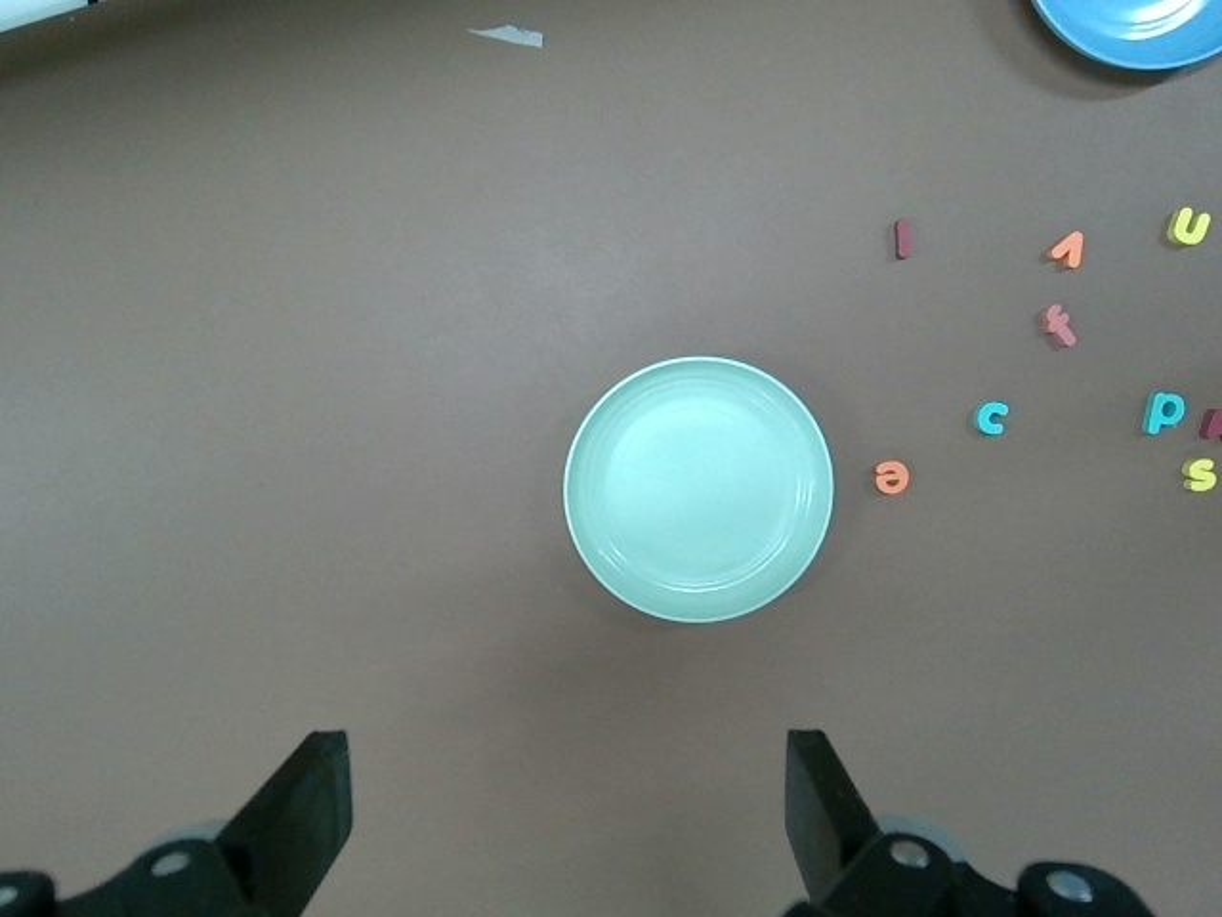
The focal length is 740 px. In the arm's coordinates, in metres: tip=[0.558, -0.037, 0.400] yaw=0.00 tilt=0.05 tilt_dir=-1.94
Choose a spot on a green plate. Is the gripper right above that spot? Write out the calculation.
Green plate: pixel (697, 472)
Spot straight below the gripper: (613, 476)
Offset right in the picture: about 0.063 m
Offset up in the picture: about 0.002 m
Picture right, in the arm's axes = (cos(yaw), sin(yaw)) = (cos(0.00), sin(0.00)) = (1.000, 0.000)
Picture up, in the arm's axes = (-sin(yaw), cos(yaw)) = (0.000, 1.000)
Move = offset right * picture right + offset up * picture up = 0.063 * (1.000, 0.000) + 0.002 * (0.000, 1.000) = (0.063, 0.002) m
Goal = tip + move = (0.558, -0.037) + (0.063, 0.002) = (0.621, -0.035) m
Length of the move = sqrt(0.063^2 + 0.002^2) = 0.063 m
Lined up (within 0.02 m)? 0.063 >= 0.02, so no
